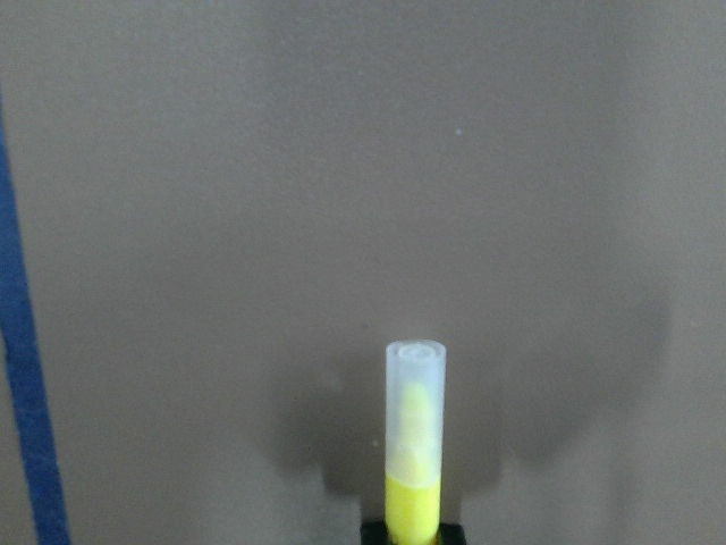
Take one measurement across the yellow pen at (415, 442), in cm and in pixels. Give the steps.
Actual size: about 1.4 cm
Endpoints: (386, 442), (441, 443)
Size in the image = sqrt((441 - 386)^2 + (443 - 442)^2) = 55 px
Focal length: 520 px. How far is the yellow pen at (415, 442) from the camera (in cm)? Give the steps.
Distance = focal length * actual size / size in the image = 520 * 1.4 / 55 = 13.2 cm
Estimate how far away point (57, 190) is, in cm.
13.3
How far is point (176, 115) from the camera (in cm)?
13.0
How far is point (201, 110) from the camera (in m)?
0.13
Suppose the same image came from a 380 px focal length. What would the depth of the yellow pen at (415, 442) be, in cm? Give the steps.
Distance = focal length * actual size / size in the image = 380 * 1.4 / 55 = 9.7 cm
